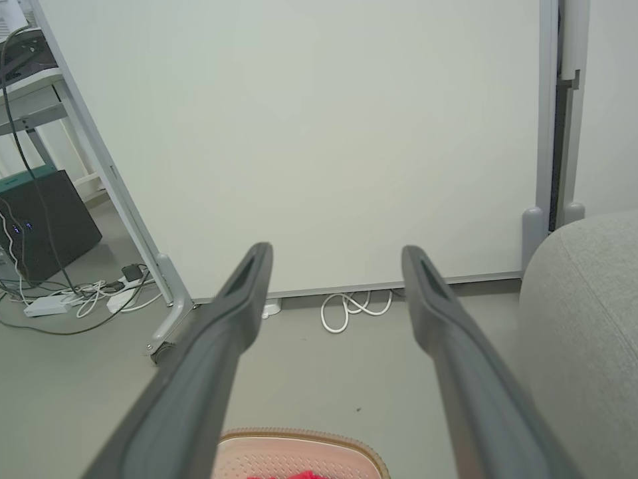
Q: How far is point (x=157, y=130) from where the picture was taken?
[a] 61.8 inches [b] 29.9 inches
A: b
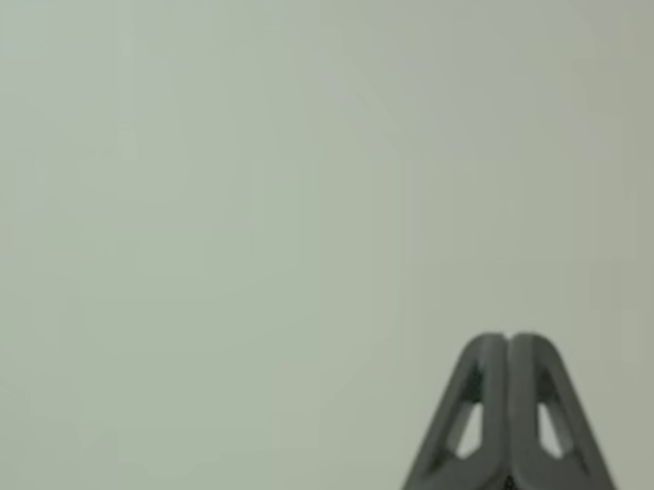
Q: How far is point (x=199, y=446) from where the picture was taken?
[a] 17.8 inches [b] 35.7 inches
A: b
